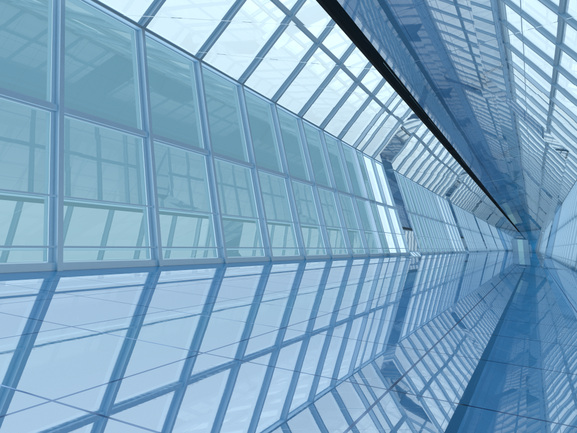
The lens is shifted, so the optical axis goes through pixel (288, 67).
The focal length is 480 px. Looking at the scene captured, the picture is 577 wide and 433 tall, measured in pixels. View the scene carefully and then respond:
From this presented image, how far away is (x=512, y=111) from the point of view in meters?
12.3

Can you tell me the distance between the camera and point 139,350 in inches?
99.6

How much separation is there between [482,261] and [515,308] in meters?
17.5

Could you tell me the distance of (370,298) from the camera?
5.37m

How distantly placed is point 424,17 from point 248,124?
22.6 feet

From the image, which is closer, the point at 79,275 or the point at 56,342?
the point at 56,342

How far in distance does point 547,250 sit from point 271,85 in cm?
1298

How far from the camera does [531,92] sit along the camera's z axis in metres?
10.9

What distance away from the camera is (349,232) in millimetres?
33786

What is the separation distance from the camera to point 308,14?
687 cm

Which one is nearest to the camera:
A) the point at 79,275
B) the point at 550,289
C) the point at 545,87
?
the point at 79,275

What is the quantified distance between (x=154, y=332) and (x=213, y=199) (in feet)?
24.0

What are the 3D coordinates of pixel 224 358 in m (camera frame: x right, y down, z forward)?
(-0.33, 1.51, 2.48)

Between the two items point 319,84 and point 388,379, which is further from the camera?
point 319,84

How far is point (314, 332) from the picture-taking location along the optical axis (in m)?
3.30

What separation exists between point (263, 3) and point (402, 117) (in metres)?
6.82

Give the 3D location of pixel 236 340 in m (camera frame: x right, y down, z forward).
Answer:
(-0.32, 1.67, 2.92)

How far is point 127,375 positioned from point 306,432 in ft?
3.03

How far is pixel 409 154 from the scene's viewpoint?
62.6 ft

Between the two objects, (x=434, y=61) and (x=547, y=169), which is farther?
(x=547, y=169)

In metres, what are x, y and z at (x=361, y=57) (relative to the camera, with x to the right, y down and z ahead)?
(1.26, -0.18, 8.25)

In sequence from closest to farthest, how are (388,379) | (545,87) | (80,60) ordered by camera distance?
(388,379) → (545,87) → (80,60)

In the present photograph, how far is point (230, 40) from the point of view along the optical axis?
9.24 meters
